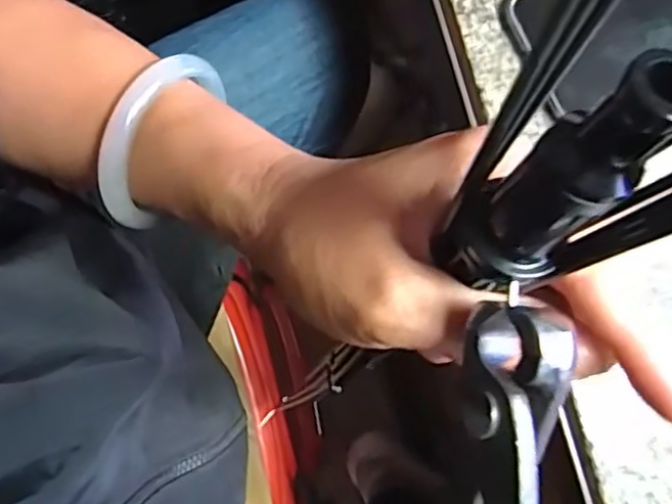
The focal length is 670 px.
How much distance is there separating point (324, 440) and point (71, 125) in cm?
87.8

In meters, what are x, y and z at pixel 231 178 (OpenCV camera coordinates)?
(-0.033, -0.024, 0.210)

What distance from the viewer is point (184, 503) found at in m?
0.36

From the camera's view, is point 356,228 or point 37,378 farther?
point 37,378

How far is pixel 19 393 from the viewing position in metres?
0.22

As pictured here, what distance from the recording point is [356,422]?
1043mm

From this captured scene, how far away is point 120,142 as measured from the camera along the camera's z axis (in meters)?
0.23

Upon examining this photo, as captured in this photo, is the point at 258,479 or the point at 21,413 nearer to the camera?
the point at 21,413

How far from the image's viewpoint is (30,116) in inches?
9.37

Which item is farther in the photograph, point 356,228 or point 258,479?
point 258,479

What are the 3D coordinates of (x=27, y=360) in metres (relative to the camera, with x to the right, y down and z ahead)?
(-0.105, 0.036, 0.226)

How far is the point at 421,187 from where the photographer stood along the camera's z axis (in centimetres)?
17.4

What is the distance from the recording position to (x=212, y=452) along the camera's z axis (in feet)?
1.26

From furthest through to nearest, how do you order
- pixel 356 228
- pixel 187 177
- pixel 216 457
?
pixel 216 457 > pixel 187 177 > pixel 356 228

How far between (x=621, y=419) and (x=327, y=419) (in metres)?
0.76

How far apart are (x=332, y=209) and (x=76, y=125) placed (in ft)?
0.37

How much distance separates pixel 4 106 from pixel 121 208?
0.06 meters

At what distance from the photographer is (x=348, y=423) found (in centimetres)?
103.9

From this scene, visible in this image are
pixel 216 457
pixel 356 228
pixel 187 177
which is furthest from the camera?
pixel 216 457

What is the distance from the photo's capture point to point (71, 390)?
243mm

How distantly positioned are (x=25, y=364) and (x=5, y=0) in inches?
5.49

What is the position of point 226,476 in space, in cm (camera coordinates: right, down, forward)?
(-6.3, 12.6, 39.0)

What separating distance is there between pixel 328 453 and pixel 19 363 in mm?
852
